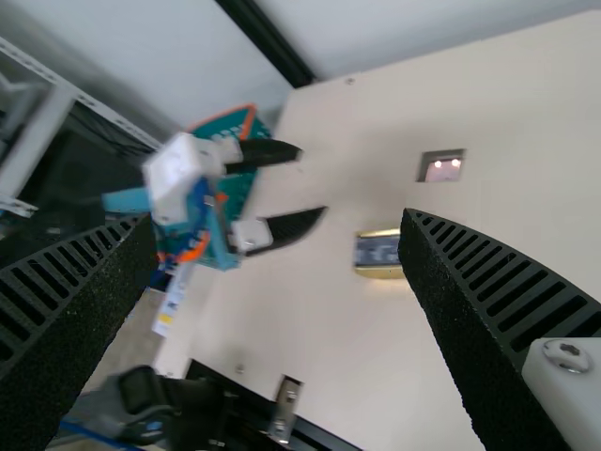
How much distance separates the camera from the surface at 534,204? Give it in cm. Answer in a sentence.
In this image, the depth of the surface at 534,204 is roughly 42.1 cm.

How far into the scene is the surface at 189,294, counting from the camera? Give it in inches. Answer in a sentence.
In camera coordinates, the surface at 189,294 has a depth of 39.3 in.

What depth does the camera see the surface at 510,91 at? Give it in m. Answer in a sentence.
The z-distance from the camera to the surface at 510,91 is 0.498 m.

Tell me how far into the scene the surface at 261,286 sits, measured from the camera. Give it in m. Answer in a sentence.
In camera coordinates, the surface at 261,286 has a depth of 0.643 m.

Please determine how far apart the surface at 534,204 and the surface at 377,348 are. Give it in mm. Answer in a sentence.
From the surface at 534,204 to the surface at 377,348 it is 254 mm.

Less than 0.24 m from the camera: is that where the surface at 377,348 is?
No.

